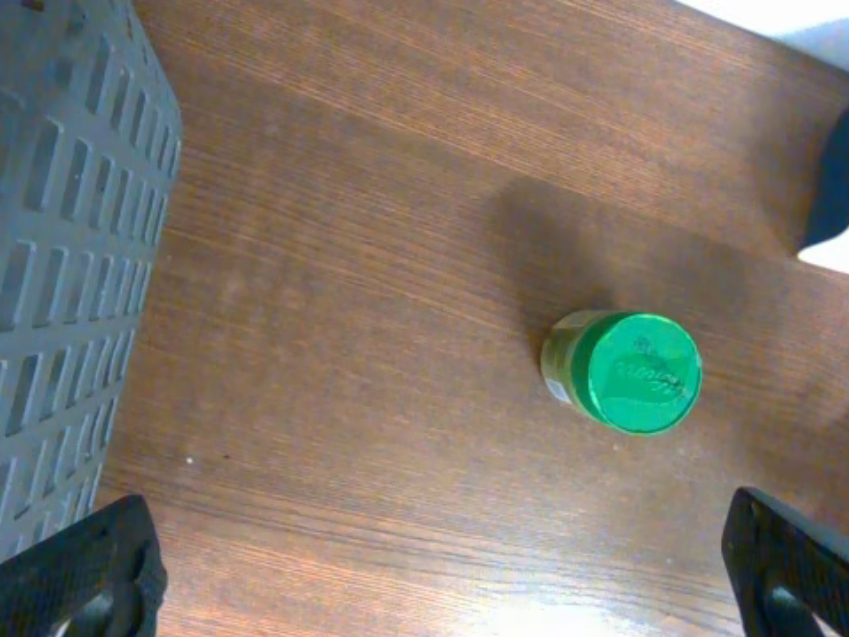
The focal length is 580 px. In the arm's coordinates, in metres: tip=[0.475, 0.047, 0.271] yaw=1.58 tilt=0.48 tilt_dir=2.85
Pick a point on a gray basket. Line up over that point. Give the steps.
Gray basket: pixel (31, 126)
Going straight down, the gripper lands at: (377, 374)
Error right in the image ≈ -0.106 m
Error up in the image ≈ 0.087 m
Image right, in the arm's axes = (cos(yaw), sin(yaw)) = (cos(1.58), sin(1.58)) = (-0.009, 1.000)
Image up, in the arm's axes = (-sin(yaw), cos(yaw)) = (-1.000, -0.009)
Move = error right · image right + error up · image up = -0.106 · (-0.009, 1.000) + 0.087 · (-1.000, -0.009) = (-0.086, -0.107) m
Target = tip + move = (0.475, 0.047) + (-0.086, -0.107) = (0.389, -0.060) m
Length of the move = √((-0.086)² + (-0.107)²) = 0.137 m
Lined up already (within 0.02 m)? 0.137 ≥ 0.02, so no
